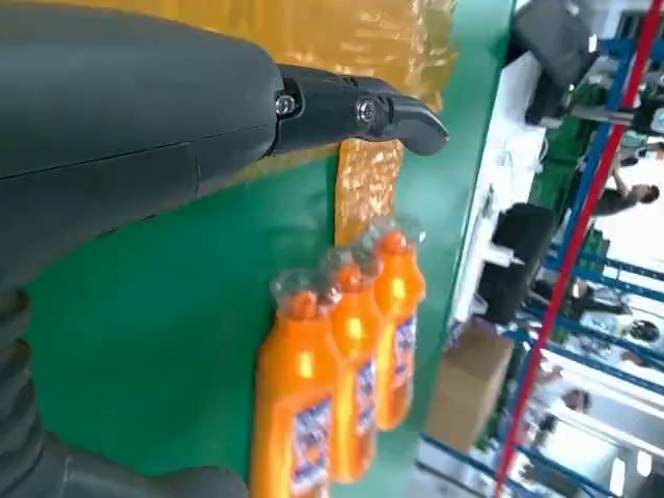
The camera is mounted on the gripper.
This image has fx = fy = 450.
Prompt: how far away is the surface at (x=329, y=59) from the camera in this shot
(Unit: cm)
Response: 36.4 centimeters.

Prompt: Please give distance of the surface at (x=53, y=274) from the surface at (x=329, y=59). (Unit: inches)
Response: I get 10.1 inches.

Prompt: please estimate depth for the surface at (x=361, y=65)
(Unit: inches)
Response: It's 15.8 inches away.

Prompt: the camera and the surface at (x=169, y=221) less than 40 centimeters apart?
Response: yes

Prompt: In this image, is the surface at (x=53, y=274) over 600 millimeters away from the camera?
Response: no

